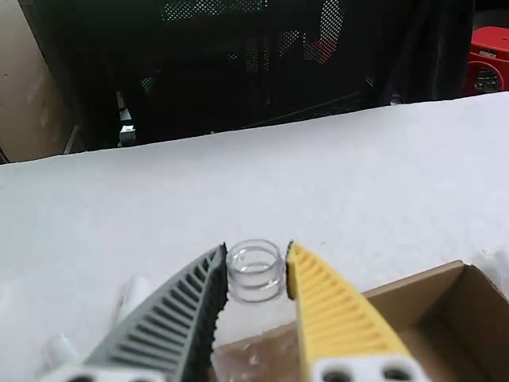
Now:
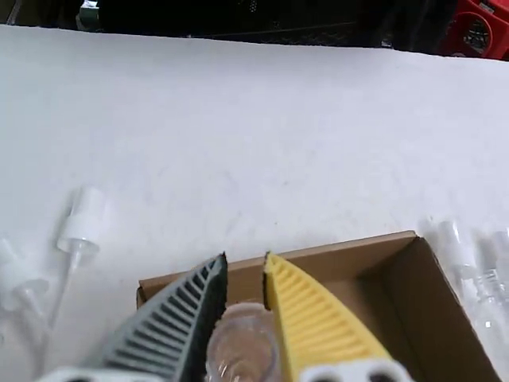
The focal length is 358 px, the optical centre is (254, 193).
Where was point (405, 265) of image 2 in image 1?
[464, 301]
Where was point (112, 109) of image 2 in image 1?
[153, 205]
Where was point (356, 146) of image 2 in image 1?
[386, 195]
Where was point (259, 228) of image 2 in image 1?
hidden
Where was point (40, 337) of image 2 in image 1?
out of view
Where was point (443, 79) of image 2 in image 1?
[458, 119]
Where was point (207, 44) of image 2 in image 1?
[229, 135]
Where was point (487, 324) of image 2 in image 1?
out of view
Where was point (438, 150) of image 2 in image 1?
[472, 184]
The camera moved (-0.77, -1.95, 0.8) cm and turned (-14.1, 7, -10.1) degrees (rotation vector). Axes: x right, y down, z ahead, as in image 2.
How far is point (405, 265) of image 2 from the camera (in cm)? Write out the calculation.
In image 1: (464, 301)
Lens distortion: small
Without the rotation = (464, 301) rotated by (14.1, -7, 10.1) degrees = (388, 234)
Disparity in y = 234 - 265 = -31 px
Pixels from centre = 234 - 193 = 41 px
Depth = (focal length * move down - pixels from centre * move ahead) / disparity = (358 * (-1.95) - 41 * 0.8) / (-31) = (-698.1 - 32.8) / (-31) = -730.9 / (-31) = 23.6 cm
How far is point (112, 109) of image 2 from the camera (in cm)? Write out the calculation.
In image 1: (153, 205)
Lens distortion: small
Without the rotation = (153, 205) rotated by (14.1, -7, 10.1) degrees = (108, 91)
Disparity in y = 91 - 109 = -18 px
Pixels from centre = 91 - 193 = -102 px
Depth = (focal length * move down - pixels from centre * move ahead) / disparity = (358 * (-1.95) - (-102) * 0.8) / (-18) = (-698.1 - (-81.6)) / (-18) = -616.5 / (-18) = 34.2 cm
